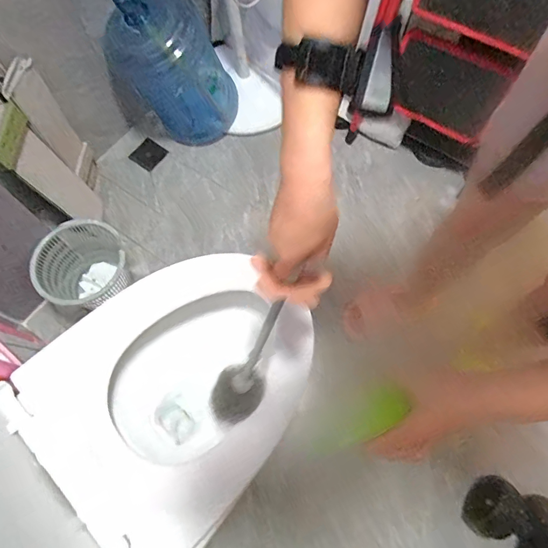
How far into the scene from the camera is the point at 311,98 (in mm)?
340

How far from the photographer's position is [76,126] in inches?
47.96

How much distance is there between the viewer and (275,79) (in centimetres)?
140.0

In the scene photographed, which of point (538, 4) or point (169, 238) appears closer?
point (538, 4)

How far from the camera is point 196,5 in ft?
3.998

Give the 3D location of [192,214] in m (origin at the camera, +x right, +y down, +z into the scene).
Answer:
(-0.257, -0.189, 1.289)

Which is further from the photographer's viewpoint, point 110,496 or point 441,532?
point 441,532

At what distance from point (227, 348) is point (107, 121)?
0.908 m

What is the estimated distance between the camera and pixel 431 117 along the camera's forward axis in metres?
1.109

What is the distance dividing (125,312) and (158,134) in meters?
0.937

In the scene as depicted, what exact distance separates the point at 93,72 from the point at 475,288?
1.206 meters

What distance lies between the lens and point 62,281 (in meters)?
1.153

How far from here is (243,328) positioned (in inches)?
33.36

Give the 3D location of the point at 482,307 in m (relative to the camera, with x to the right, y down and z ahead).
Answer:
(0.519, 0.084, 1.014)

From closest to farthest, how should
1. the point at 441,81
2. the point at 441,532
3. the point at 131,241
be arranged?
the point at 441,532 → the point at 441,81 → the point at 131,241

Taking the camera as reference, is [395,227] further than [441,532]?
Yes

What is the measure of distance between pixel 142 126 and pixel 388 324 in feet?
3.458

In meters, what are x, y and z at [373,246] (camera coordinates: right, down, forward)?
(0.287, -0.078, 1.169)

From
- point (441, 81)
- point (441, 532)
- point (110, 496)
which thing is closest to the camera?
point (110, 496)

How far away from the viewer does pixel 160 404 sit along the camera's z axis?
811 millimetres

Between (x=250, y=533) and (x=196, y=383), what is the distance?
0.399m

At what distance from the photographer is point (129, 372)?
2.541 ft

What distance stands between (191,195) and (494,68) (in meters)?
0.913
